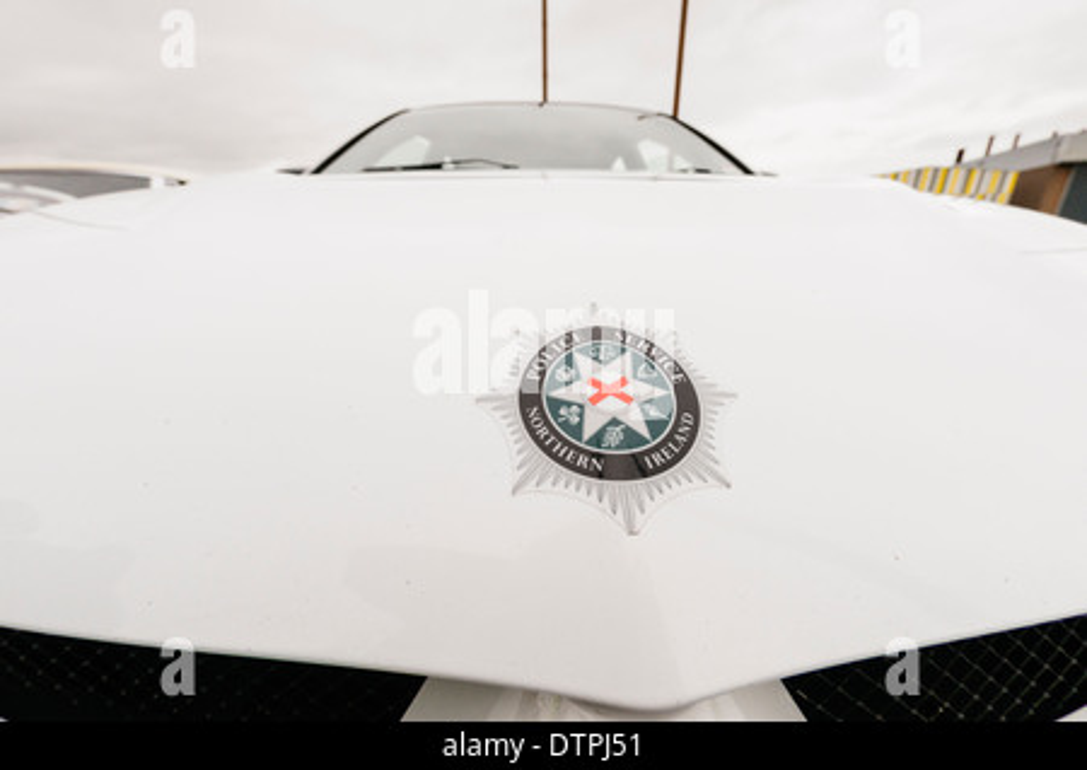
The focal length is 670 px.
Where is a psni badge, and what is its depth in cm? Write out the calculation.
Position in the image: (609, 421)
Endpoints: (481, 397), (716, 457)
Size in the image = √((716 - 481)² + (457 - 397)²) = 243 px
Physical size ≈ 29.8 cm
Depth = focal length × physical size / size in the image = 670 × 29.8 / 243 = 82.2 cm
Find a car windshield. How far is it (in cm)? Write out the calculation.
Position in the image: (530, 143)
Endpoints: (317, 167), (742, 167)
Size in the image = 742 - 317 = 425 px
Physical size ≈ 126.1 cm
Depth = focal length × physical size / size in the image = 670 × 126.1 / 425 = 198.8 cm
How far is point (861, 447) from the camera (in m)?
0.828
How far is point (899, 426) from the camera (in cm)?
84.6
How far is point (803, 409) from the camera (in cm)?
85.1
